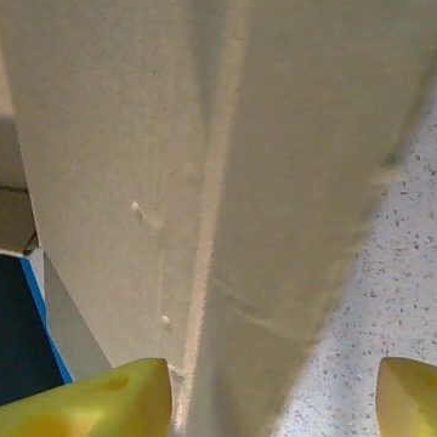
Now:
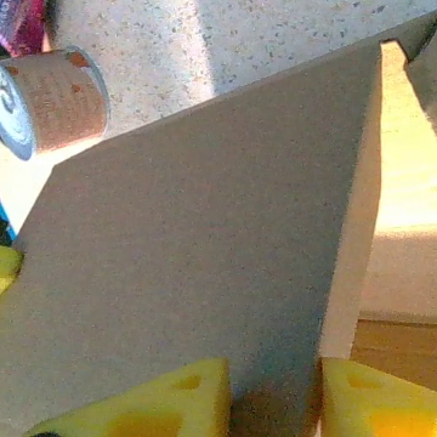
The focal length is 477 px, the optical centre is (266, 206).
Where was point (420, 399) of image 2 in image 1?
on the gripper
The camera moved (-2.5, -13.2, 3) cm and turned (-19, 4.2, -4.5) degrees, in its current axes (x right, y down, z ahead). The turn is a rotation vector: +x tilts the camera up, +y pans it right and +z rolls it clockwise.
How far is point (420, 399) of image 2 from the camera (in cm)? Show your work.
In image 1: it moves with the camera, so can't triangulate
Depth by eye ≈ 7.2 cm
